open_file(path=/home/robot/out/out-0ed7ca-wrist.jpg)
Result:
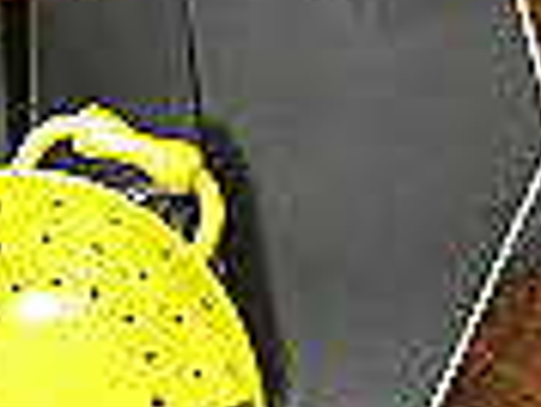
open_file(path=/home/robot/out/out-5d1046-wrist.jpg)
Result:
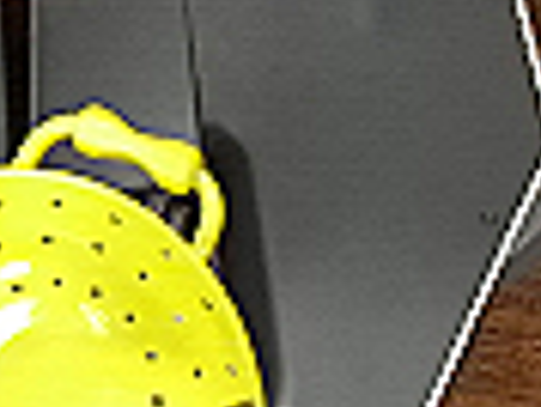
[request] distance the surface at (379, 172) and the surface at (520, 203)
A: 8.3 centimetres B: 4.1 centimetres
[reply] A
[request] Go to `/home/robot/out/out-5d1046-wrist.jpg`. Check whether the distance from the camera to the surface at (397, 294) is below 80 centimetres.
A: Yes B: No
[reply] A
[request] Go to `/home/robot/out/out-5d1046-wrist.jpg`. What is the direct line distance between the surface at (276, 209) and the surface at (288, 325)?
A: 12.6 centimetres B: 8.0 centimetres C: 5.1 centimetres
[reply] B
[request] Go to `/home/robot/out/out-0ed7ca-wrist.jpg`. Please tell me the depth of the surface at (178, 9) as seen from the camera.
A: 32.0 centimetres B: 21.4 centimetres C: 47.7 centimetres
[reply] C
